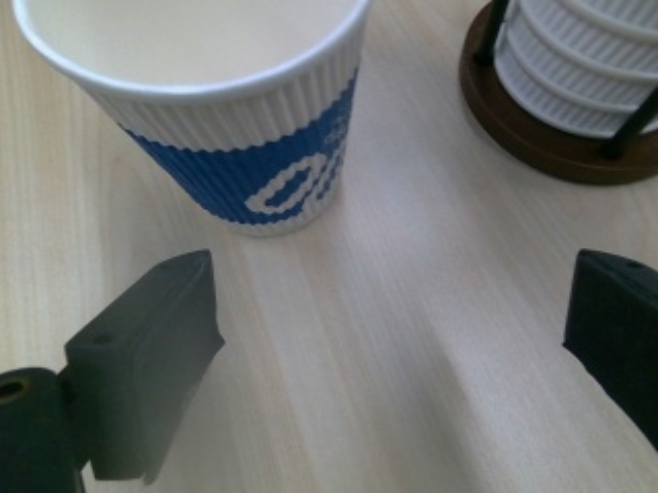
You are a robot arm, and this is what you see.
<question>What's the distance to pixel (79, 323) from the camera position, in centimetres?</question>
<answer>16.3 centimetres</answer>
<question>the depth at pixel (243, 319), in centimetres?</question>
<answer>16.1 centimetres</answer>
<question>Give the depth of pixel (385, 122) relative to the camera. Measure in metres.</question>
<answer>0.189 metres</answer>
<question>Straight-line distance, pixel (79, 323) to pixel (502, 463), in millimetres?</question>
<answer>152 millimetres</answer>
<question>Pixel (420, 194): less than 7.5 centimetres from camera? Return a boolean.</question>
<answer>false</answer>
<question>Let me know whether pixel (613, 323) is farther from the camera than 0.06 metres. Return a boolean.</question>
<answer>true</answer>
